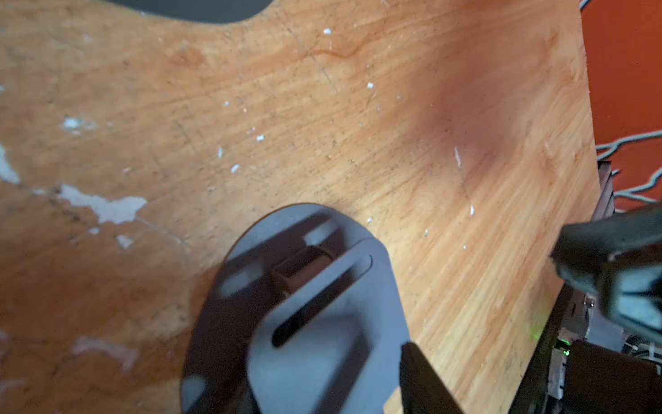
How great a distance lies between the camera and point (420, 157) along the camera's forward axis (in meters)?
0.149

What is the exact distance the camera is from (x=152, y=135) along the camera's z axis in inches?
3.05

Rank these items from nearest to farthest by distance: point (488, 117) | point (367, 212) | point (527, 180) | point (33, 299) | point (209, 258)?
1. point (33, 299)
2. point (209, 258)
3. point (367, 212)
4. point (488, 117)
5. point (527, 180)

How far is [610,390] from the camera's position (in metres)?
0.255

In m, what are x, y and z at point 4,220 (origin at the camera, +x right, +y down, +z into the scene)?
(-0.067, 0.003, 0.062)

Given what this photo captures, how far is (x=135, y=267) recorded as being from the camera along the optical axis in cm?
7.8

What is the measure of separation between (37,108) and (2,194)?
0.018m

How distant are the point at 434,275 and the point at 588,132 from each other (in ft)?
1.065

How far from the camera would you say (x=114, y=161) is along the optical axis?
0.073m

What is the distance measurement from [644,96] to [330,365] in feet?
1.722

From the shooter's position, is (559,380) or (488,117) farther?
(559,380)

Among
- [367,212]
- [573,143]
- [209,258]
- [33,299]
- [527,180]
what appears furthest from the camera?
[573,143]

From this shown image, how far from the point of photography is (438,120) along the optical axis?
0.158m

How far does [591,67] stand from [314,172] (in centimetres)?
49.1

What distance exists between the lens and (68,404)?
72 mm

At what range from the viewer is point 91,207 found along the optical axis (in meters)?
0.071

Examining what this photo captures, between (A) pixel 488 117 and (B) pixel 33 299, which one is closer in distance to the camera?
(B) pixel 33 299

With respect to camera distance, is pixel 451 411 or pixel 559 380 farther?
pixel 559 380

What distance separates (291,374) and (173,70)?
83 mm

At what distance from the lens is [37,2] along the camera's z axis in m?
0.062

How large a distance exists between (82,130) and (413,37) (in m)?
0.135

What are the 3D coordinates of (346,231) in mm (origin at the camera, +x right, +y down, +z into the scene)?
(6, 9, 120)

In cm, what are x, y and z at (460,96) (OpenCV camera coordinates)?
(7.4, -5.9, 17.0)
